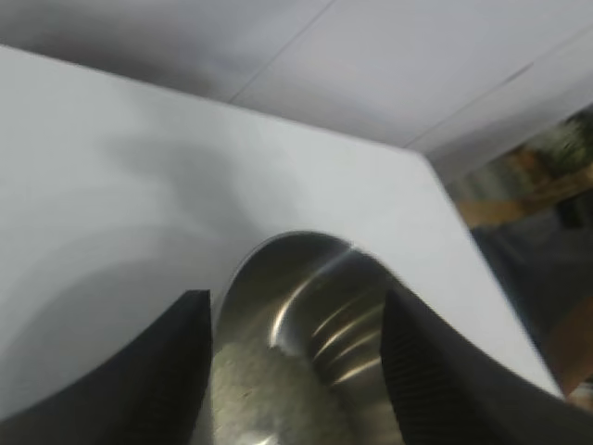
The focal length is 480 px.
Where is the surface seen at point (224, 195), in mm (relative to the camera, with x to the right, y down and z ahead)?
(-72, -13, 435)

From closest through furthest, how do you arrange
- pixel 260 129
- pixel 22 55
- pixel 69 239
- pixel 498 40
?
pixel 69 239
pixel 22 55
pixel 260 129
pixel 498 40

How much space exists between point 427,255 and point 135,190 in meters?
0.406

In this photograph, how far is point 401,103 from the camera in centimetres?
68.7

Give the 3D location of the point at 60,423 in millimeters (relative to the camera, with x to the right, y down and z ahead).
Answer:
(-33, 29, 65)

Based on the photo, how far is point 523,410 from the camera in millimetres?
69

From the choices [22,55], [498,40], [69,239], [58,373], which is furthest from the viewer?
[498,40]

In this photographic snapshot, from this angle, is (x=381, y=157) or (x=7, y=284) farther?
(x=381, y=157)

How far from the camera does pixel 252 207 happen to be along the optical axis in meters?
0.453

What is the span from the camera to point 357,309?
35.1cm

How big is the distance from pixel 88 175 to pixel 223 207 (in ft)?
0.396

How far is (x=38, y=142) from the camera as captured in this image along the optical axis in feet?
1.063

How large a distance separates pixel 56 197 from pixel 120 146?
0.078 metres

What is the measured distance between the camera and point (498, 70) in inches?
26.82

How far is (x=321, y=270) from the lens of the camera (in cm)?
34.1

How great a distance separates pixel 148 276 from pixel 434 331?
0.272 m

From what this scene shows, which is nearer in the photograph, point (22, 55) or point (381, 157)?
point (22, 55)

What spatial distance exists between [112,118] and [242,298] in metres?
0.191

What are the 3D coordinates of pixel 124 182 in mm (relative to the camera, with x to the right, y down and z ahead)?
(-134, -21, 360)

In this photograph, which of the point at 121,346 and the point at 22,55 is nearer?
the point at 121,346

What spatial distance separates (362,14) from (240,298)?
0.340m

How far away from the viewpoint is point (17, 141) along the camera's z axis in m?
0.312

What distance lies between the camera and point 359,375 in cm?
35.2
